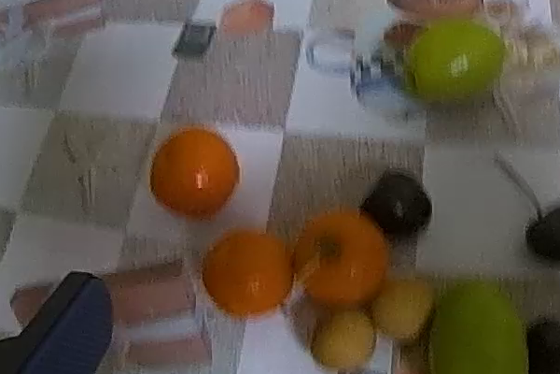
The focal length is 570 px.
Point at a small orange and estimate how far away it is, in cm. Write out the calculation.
Position in the image: (192, 174)
Opposite edges: (174, 211), (214, 132)
Span in pixels = √((214 − 174)² + (211 − 132)²) = 89 px
True span ≈ 3.7 cm
Depth = focal length × true span / span in pixels = 570 × 3.7 / 89 = 23.7 cm
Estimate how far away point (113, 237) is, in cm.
24.4
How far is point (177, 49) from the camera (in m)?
0.30
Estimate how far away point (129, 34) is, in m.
0.31
